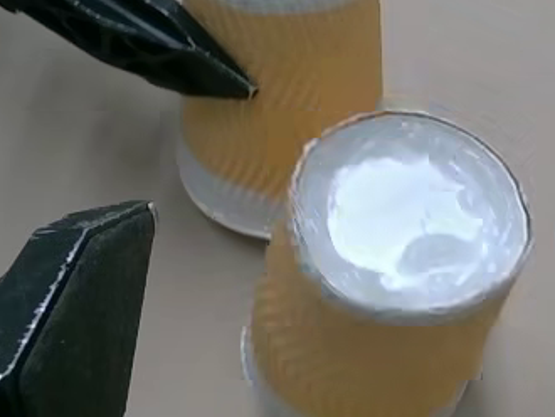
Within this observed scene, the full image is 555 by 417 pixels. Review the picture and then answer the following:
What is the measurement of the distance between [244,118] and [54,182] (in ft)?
0.268

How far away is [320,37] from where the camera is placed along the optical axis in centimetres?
18.2

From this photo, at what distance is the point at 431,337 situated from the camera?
0.138 meters

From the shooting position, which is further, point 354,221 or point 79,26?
point 79,26

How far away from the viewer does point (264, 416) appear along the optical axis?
19.1 cm

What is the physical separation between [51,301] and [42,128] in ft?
0.650

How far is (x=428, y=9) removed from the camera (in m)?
0.307

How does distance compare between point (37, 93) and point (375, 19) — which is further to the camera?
point (37, 93)

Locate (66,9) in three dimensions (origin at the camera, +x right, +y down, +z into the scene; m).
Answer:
(-0.057, -0.054, 0.180)

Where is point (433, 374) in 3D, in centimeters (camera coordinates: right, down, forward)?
(3.6, 3.8, 15.2)

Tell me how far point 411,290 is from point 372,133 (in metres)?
0.042

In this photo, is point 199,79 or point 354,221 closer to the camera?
point 354,221

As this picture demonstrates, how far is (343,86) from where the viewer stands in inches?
7.68

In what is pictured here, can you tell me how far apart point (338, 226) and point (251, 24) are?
0.217ft

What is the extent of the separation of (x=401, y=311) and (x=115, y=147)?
0.149 m

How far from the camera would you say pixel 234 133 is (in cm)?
20.0

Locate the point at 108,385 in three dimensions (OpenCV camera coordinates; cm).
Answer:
(-2.0, 2.1, 8.1)

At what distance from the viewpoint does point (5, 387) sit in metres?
0.060

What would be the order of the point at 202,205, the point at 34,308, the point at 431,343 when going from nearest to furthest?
the point at 34,308 < the point at 431,343 < the point at 202,205

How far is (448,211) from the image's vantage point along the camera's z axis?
14.6 centimetres

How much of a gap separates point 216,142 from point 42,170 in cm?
7.3

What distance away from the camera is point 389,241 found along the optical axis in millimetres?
141

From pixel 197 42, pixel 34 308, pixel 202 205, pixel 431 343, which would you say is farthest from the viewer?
pixel 202 205
